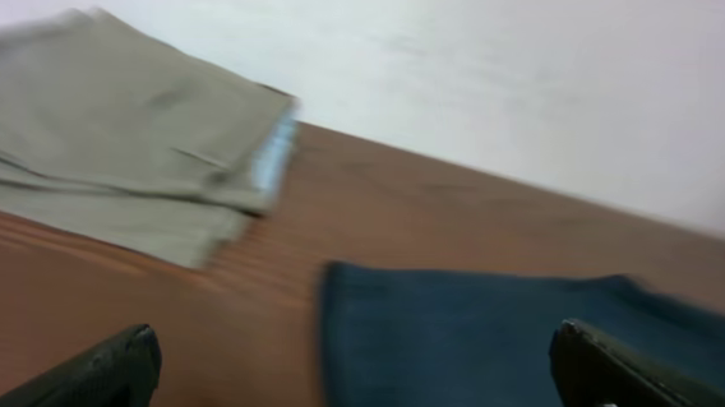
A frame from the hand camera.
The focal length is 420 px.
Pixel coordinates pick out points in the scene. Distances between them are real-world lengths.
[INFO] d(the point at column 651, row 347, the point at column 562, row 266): 12 centimetres
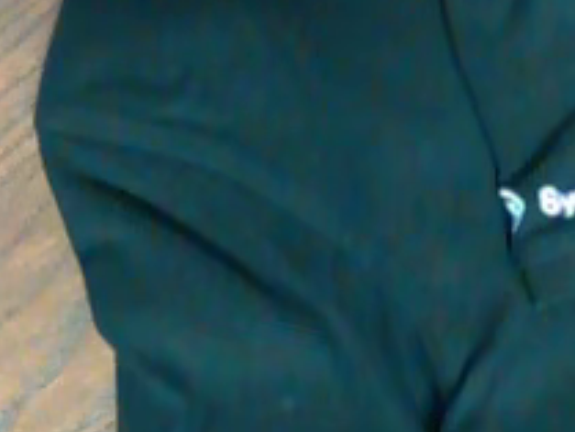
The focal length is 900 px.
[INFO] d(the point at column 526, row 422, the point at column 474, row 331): 3 centimetres
